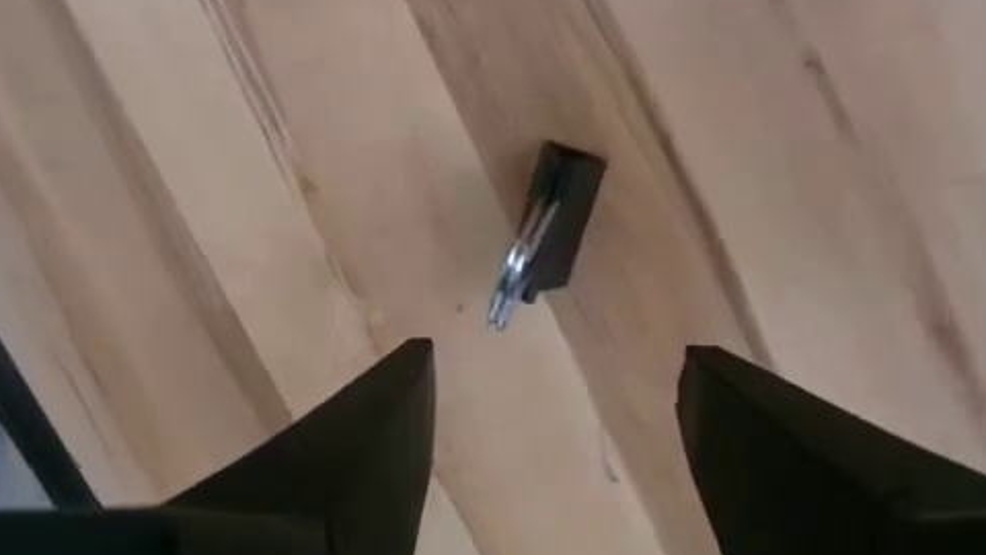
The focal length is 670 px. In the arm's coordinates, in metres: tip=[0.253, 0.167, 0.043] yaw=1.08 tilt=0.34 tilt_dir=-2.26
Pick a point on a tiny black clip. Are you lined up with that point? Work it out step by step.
Tiny black clip: pixel (551, 216)
Where the gripper would land: (619, 270)
Error right in the image: about -0.014 m
Error up in the image: about 0.014 m
Image right, in the arm's axes = (cos(yaw), sin(yaw)) = (cos(1.08), sin(1.08)) = (0.471, 0.882)
Image up, in the arm's axes = (-sin(yaw), cos(yaw)) = (-0.882, 0.471)
Move = error right * image right + error up * image up = -0.014 * (0.471, 0.882) + 0.014 * (-0.882, 0.471) = (-0.019, -0.006) m
New position = tip + move = (0.253, 0.167) + (-0.019, -0.006) = (0.234, 0.161) m
Distance to move = sqrt((-0.019)^2 + (-0.006)^2) = 0.01992 m
Lined up (within 0.02 m)? 0.01992 < 0.02, so yes
